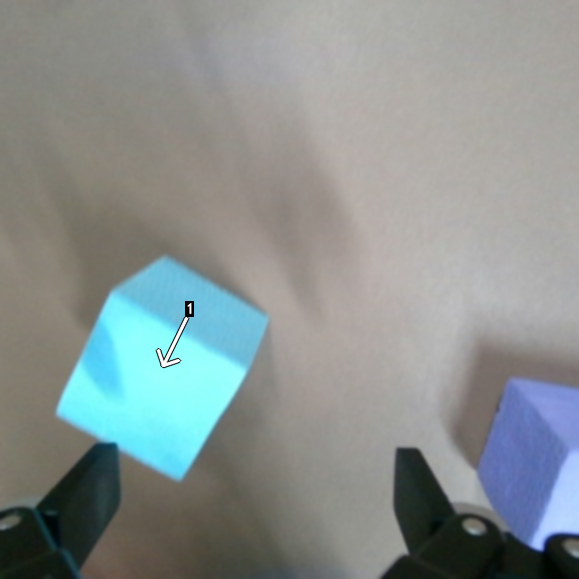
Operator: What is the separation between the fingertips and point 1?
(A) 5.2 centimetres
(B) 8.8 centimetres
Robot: (A)
